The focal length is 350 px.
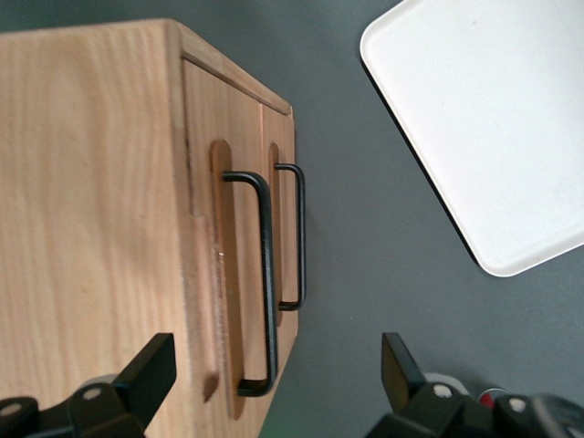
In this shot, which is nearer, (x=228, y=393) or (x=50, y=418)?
(x=50, y=418)

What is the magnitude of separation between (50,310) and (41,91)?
14.0 cm

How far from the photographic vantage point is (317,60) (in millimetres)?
478

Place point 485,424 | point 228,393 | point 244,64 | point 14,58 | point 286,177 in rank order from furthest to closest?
point 244,64, point 286,177, point 228,393, point 14,58, point 485,424

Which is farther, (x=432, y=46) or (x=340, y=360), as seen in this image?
(x=340, y=360)

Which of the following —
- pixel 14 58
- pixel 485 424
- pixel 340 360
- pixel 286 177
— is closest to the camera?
pixel 485 424

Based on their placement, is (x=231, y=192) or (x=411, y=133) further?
(x=411, y=133)

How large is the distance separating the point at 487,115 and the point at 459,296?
0.249 m

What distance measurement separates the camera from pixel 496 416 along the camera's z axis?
3.54 inches

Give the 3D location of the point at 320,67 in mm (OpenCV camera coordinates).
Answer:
(33, -208, 479)

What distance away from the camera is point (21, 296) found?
236 mm

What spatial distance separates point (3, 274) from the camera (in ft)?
0.775

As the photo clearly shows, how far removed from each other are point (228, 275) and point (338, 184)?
0.290m

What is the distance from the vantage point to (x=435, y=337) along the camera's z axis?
1.694 ft

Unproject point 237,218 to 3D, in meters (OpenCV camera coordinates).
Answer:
(-0.045, -0.001, 0.272)

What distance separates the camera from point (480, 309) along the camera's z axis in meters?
0.496

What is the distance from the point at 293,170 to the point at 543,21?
0.354 m

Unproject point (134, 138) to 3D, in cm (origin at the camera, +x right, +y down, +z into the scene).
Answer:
(-9.1, -4.6, 19.7)

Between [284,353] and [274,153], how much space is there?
25.7 cm

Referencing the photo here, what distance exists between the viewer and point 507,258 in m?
0.476

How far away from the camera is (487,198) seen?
46.7 centimetres

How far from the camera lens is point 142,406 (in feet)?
0.368

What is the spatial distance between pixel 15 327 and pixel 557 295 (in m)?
0.596
